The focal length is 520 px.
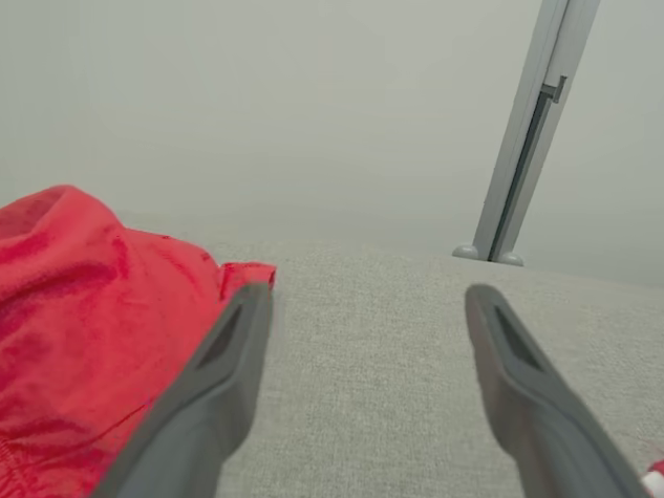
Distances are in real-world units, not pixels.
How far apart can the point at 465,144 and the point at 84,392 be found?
0.616m

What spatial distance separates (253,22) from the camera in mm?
686

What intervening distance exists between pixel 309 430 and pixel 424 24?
563mm

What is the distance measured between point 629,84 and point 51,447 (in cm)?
73.1

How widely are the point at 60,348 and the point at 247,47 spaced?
58.0 cm

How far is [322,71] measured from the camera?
0.701m

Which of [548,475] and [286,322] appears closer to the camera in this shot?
[548,475]

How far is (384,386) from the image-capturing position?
0.286m

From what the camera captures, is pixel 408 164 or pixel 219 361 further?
pixel 408 164

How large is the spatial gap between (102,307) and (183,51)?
0.577 metres

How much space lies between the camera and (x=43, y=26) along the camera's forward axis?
730mm

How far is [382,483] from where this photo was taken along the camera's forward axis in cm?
23.0

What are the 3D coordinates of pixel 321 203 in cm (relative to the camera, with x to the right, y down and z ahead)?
(-1.5, -6.7, 78.9)

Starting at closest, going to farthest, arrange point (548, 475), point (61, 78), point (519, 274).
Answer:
point (548, 475)
point (519, 274)
point (61, 78)

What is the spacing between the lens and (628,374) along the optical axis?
1.027 ft

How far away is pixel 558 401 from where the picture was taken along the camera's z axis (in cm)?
7.4

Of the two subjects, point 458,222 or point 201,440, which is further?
point 458,222

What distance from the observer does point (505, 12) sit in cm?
63.3

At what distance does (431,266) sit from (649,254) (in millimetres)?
509

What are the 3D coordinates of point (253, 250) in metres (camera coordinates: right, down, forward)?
(-0.064, 0.001, 0.433)

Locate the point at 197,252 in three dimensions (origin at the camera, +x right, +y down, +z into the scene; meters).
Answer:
(-0.078, 0.002, 0.312)

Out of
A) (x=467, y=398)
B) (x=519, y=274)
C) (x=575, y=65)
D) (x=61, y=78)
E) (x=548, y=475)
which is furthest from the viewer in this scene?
(x=61, y=78)

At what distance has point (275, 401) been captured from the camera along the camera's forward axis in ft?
0.890
